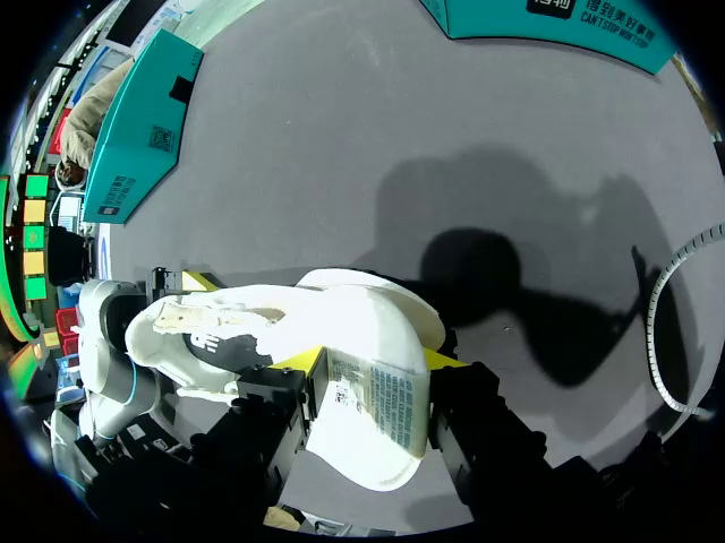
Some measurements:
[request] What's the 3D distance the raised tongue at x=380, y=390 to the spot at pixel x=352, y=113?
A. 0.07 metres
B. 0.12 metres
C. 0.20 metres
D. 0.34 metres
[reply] C.
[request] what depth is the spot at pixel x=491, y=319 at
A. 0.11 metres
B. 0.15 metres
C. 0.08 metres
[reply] B.
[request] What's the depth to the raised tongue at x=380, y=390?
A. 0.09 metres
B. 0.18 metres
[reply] A.
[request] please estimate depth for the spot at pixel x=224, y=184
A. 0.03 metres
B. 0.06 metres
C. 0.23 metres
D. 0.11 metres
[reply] C.
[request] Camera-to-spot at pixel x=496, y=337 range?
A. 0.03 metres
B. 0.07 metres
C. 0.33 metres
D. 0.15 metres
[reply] D.
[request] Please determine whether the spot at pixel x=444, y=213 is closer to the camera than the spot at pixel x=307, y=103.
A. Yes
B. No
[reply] A.
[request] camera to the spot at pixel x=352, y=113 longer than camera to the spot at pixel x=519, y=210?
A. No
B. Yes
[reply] B.
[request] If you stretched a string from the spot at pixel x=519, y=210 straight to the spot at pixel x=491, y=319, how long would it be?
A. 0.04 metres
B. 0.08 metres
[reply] B.
